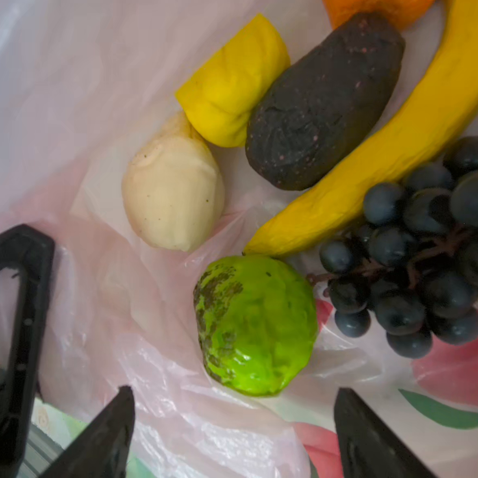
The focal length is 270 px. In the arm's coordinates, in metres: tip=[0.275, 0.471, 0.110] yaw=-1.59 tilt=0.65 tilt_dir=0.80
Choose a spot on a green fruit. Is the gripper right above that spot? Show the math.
Green fruit: pixel (255, 307)
Going straight down, the gripper lands at: (270, 361)
Gap right in the picture ~ -0.007 m
Gap up in the picture ~ 0.023 m
Picture right, in the arm's axes = (cos(yaw), sin(yaw)) = (cos(-1.59), sin(-1.59)) = (-0.019, -1.000)
Picture up, in the arm's axes = (-sin(yaw), cos(yaw)) = (1.000, -0.019)
Move = gap right * picture right + gap up * picture up = -0.007 * (-0.019, -1.000) + 0.023 * (1.000, -0.019) = (0.023, 0.007) m
New position = tip + move = (0.275, 0.471) + (0.023, 0.007) = (0.298, 0.478) m
Distance to move = sqrt(0.023**2 + 0.007**2) = 0.024 m
Lined up (within 0.02 m)? 0.024 >= 0.02, so no
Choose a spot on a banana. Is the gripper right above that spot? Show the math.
Banana: pixel (450, 94)
Going straight down, the gripper lands at: (270, 361)
Gap right in the picture ~ 0.069 m
Gap up in the picture ~ 0.110 m
Picture right, in the arm's axes = (cos(yaw), sin(yaw)) = (cos(-1.59), sin(-1.59)) = (-0.019, -1.000)
Picture up, in the arm's axes = (-sin(yaw), cos(yaw)) = (1.000, -0.019)
Move = gap right * picture right + gap up * picture up = 0.069 * (-0.019, -1.000) + 0.110 * (1.000, -0.019) = (0.109, -0.071) m
New position = tip + move = (0.275, 0.471) + (0.109, -0.071) = (0.384, 0.400) m
Distance to move = sqrt(0.109**2 + (-0.071)**2) = 0.130 m
Lined up (within 0.02 m)? 0.130 >= 0.02, so no
